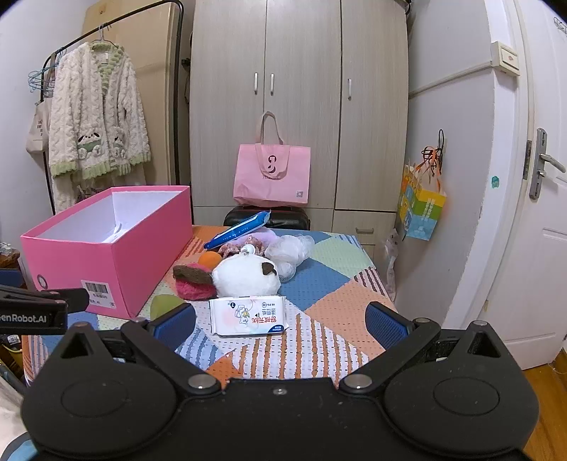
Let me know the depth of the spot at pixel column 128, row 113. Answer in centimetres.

102.7

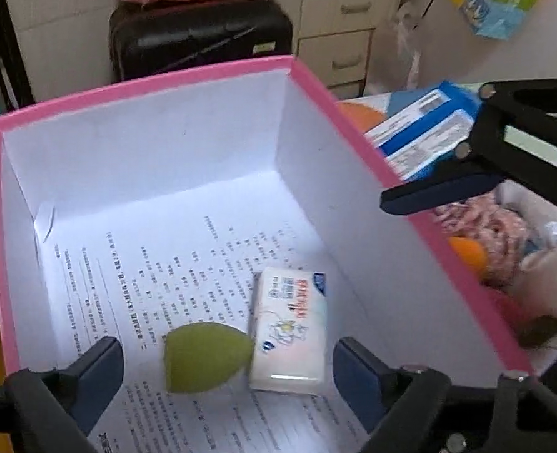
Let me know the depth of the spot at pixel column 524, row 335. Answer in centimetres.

26.0

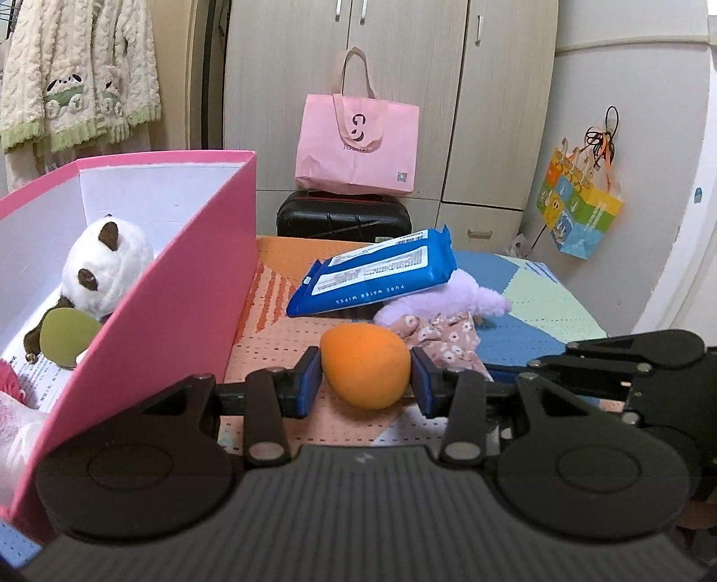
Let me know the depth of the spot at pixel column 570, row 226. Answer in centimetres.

72.1

